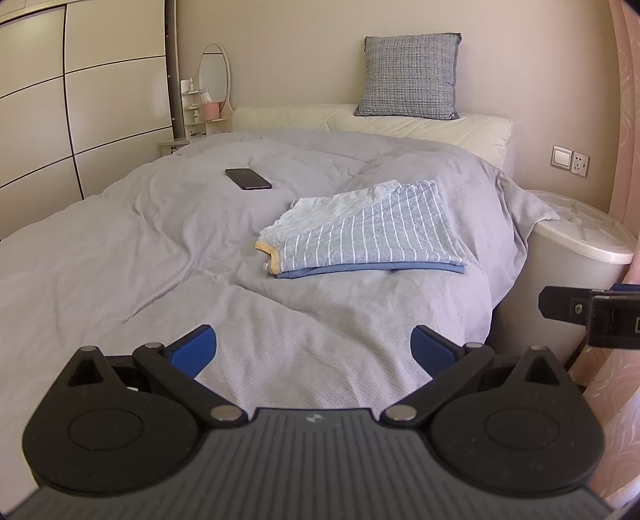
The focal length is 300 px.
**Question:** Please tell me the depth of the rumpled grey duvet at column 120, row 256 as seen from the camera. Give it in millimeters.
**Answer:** ~563 mm

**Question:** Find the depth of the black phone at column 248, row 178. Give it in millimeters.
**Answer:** ~741 mm

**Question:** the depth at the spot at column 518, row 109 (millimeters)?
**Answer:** ~848 mm

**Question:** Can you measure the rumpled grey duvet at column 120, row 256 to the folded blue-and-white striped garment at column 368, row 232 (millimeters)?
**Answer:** ~528 mm

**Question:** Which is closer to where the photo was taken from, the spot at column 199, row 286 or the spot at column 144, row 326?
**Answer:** the spot at column 144, row 326

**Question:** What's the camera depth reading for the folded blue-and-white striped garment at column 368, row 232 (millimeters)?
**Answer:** ~529 mm

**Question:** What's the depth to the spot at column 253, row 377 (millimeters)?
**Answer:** ~296 mm

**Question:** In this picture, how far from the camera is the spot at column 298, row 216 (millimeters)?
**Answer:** ~609 mm

